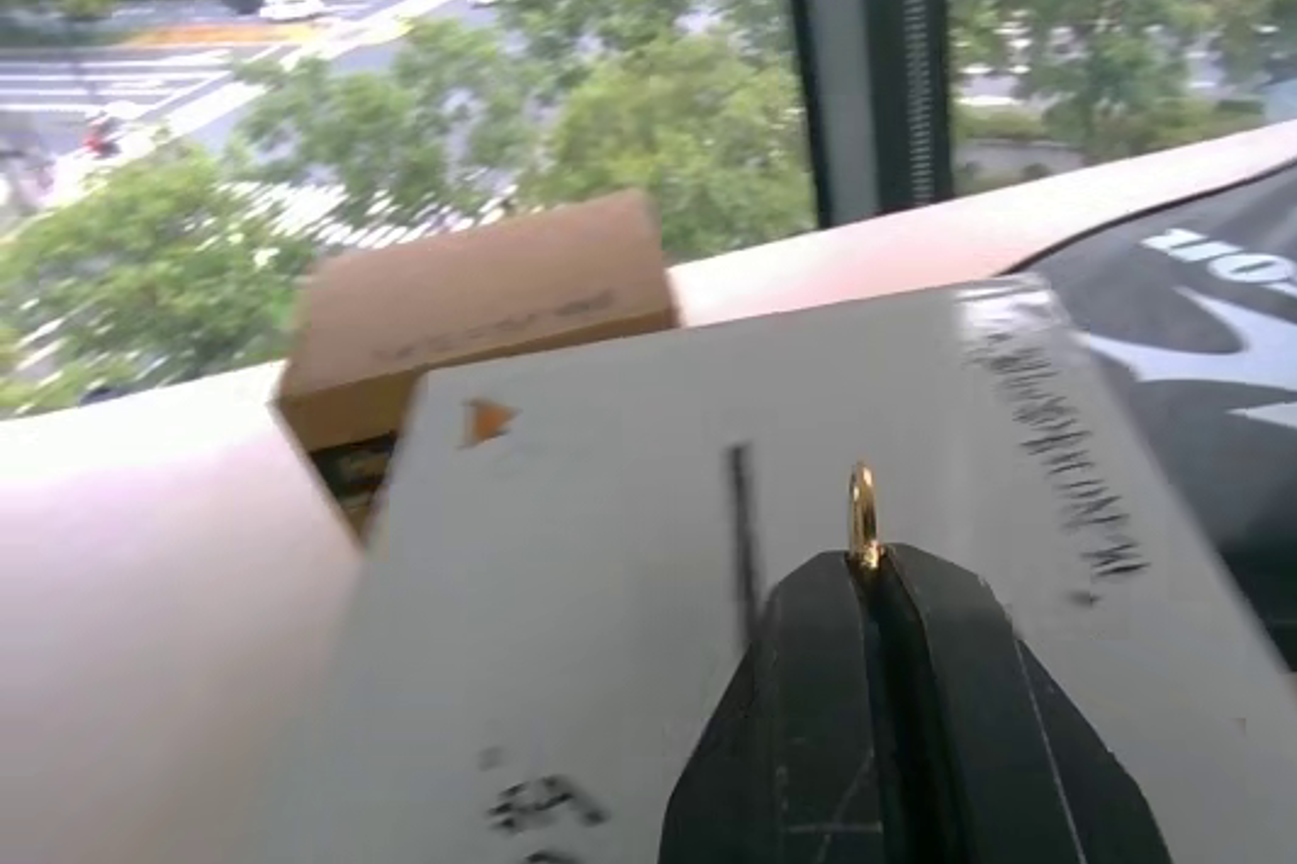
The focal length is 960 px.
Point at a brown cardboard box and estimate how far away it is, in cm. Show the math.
Position in the image: (560, 278)
Edge pixels: (292, 431), (645, 198)
Apparent span = sqrt((645 - 292)**2 + (431 - 198)**2) = 423 px
True span ~ 15.0 cm
Depth = focal length * true span / apparent span = 960 * 15.0 / 423 = 34.0 cm
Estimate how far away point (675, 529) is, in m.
0.14
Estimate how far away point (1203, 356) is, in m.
0.33
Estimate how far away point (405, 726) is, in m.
0.13
